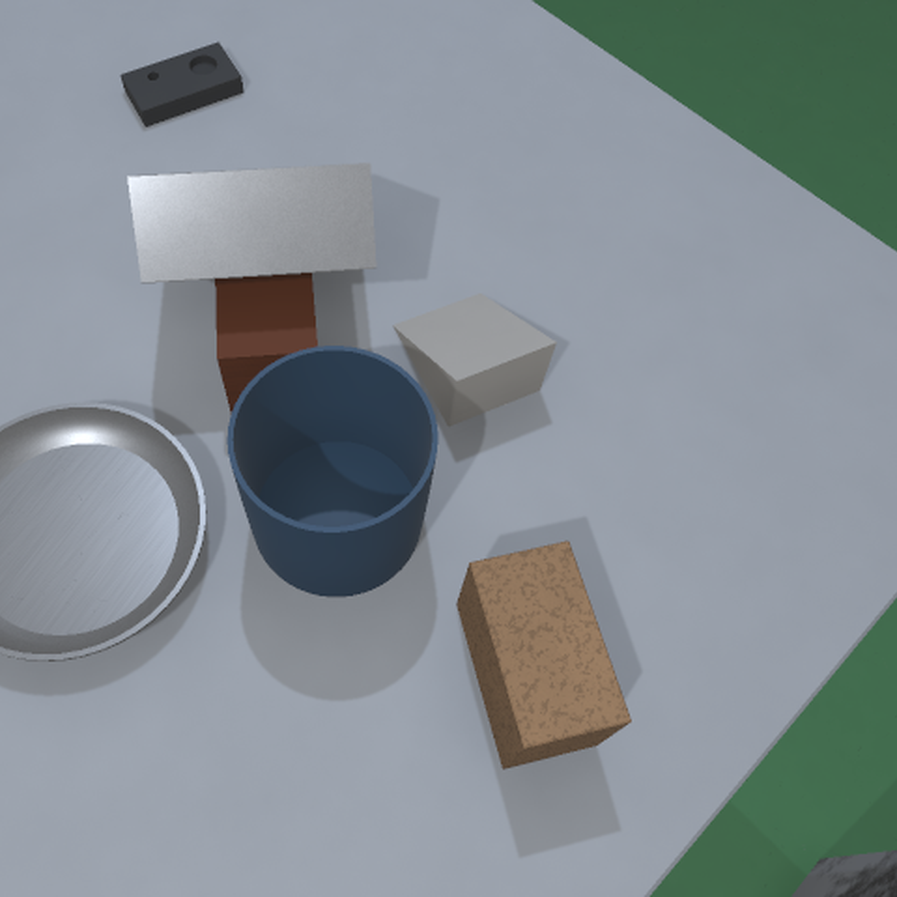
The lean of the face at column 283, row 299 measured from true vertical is 90 degrees.
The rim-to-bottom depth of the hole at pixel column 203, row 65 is 0.6 centimetres.
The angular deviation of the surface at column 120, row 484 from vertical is 90 degrees.
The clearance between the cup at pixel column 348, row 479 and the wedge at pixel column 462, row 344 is 3.3 centimetres.
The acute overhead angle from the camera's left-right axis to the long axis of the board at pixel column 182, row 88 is 30 degrees.
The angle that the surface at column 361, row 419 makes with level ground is 89 degrees.
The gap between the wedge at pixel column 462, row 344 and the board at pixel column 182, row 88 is 20.2 centimetres.
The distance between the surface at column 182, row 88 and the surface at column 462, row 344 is 25.8 centimetres.
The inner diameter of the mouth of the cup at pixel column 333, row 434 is 8.3 centimetres.
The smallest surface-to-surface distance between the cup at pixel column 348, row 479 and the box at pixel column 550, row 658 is 3.0 centimetres.
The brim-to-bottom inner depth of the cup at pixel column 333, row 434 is 8.5 centimetres.
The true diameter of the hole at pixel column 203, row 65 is 1.8 centimetres.
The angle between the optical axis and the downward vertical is 27 degrees.
